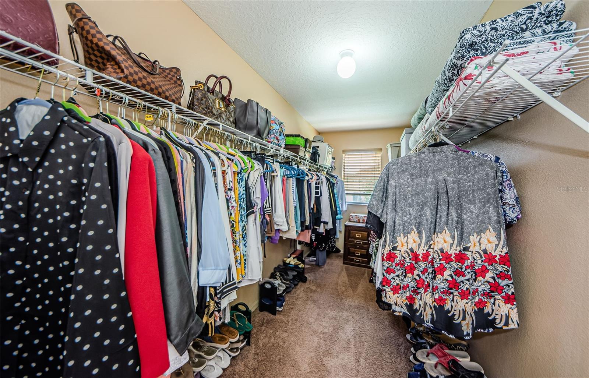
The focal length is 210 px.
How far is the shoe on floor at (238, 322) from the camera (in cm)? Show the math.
Edges: (230, 313), (252, 329)
Actual size ≈ 22.5 cm
Size in pixels = √((252 - 230)² + (329 - 313)²) = 27 px
Depth = focal length · actual size / size in pixels = 210 · 22.5 / 27 = 175.0 cm
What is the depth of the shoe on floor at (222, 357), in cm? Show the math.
Edges: (216, 355), (229, 365)
Actual size ≈ 11.5 cm
Size in pixels = √((229 - 216)² + (365 - 355)²) = 16 px
Depth = focal length · actual size / size in pixels = 210 · 11.5 / 16 = 150.9 cm
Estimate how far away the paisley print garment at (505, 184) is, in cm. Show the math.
Edges: (482, 152), (516, 222)
Actual size ≈ 37.1 cm
Size in pixels = √((516 - 482)² + (222 - 152)²) = 78 px
Depth = focal length · actual size / size in pixels = 210 · 37.1 / 78 = 99.9 cm
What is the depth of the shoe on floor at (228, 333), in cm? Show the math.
Edges: (219, 325), (237, 340)
Actual size ≈ 18.6 cm
Size in pixels = √((237 - 219)² + (340 - 325)²) = 23 px
Depth = focal length · actual size / size in pixels = 210 · 18.6 / 23 = 169.8 cm
